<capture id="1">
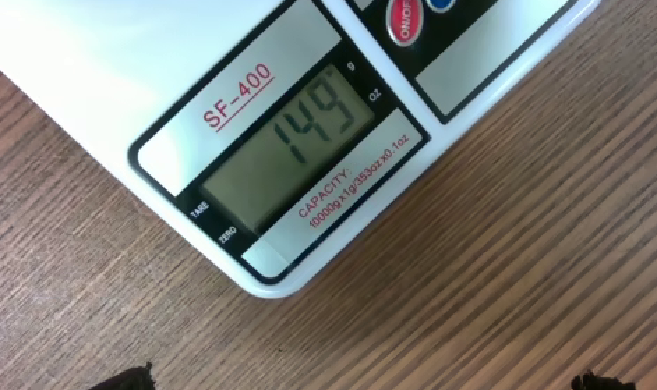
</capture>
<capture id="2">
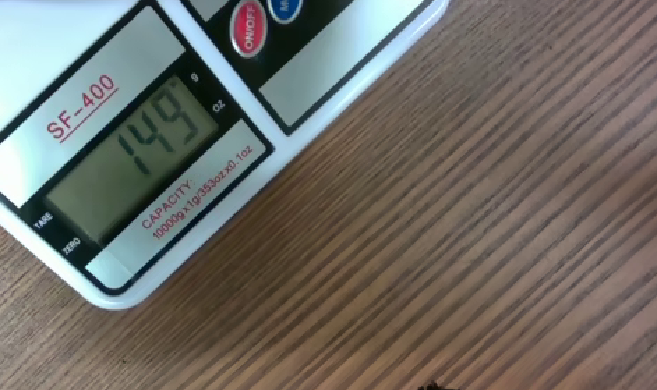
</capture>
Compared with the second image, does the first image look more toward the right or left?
left
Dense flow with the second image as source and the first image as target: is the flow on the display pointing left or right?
right
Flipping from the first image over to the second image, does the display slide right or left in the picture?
left
